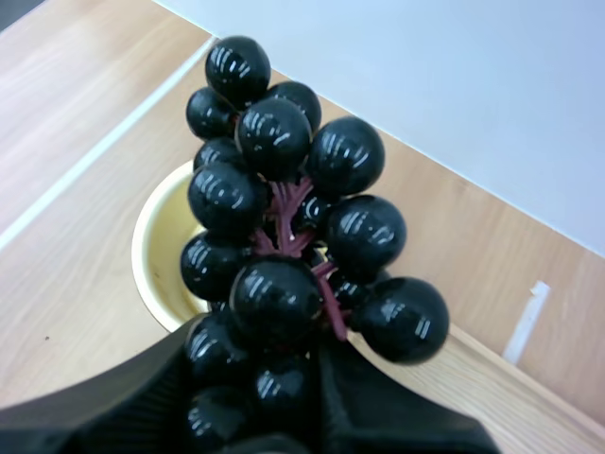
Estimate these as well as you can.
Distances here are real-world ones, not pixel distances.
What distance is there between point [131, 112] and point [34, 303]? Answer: 22.0 centimeters
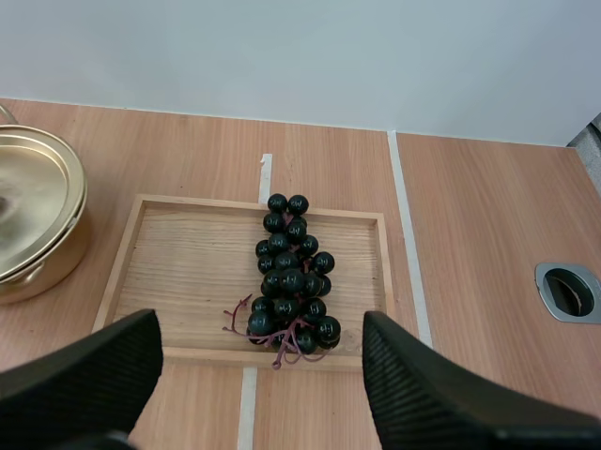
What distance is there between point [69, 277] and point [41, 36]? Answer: 26.0 centimeters
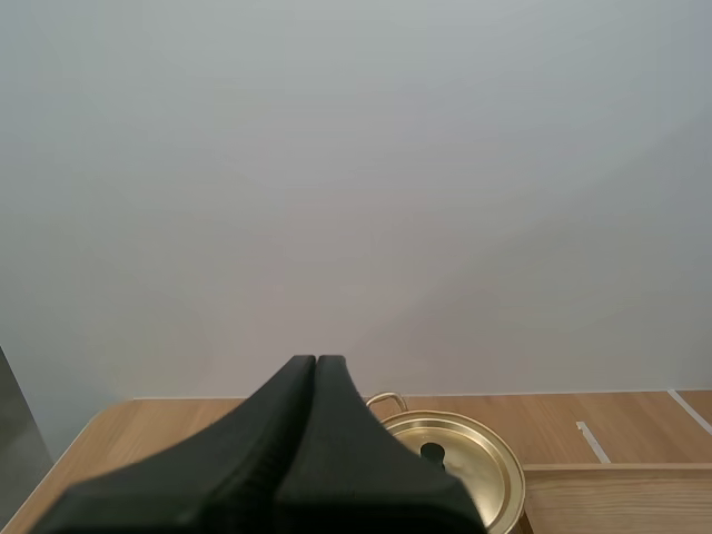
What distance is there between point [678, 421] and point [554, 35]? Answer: 53.1 centimeters
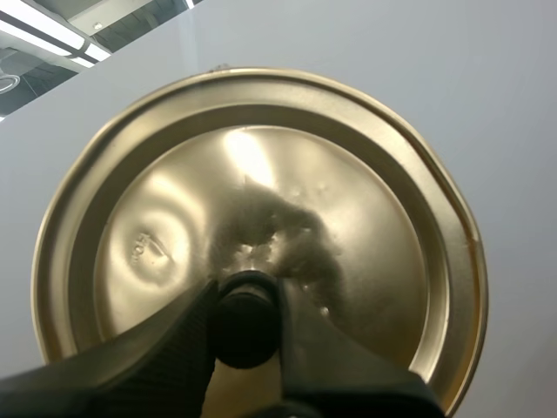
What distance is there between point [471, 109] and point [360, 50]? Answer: 14.3 centimeters
